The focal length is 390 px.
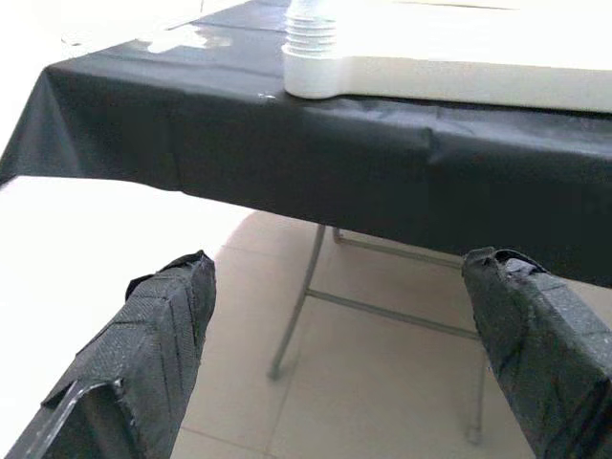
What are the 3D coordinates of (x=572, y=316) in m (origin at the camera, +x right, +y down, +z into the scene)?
(0.048, 0.016, 0.068)

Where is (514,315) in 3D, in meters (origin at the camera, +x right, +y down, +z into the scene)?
(0.043, 0.018, 0.078)

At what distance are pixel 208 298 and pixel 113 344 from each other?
1.39 inches

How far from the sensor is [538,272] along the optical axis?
82 millimetres

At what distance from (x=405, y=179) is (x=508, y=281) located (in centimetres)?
21.3

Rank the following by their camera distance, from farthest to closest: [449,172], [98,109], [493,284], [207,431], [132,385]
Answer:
1. [207,431]
2. [98,109]
3. [449,172]
4. [493,284]
5. [132,385]

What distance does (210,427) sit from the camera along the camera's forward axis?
0.809 meters

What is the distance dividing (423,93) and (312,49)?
9.5 cm

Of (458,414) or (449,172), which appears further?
(458,414)

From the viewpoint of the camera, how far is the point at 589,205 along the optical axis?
252mm

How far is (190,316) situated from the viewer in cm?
8.6

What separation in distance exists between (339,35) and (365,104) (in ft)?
0.202

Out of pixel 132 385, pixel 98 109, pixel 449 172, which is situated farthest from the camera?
pixel 98 109

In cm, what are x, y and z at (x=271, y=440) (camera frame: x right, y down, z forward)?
(-7.1, 44.3, 79.2)

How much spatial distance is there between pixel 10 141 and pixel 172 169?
0.528 feet

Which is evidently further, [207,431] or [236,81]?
[207,431]

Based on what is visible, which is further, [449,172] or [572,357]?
[449,172]

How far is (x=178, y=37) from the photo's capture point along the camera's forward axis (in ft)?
1.630

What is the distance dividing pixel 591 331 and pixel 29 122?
0.464 metres

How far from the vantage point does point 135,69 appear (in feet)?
1.261

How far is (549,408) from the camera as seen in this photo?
0.228 ft

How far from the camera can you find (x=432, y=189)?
28.2 centimetres

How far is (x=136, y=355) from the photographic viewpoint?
0.206ft
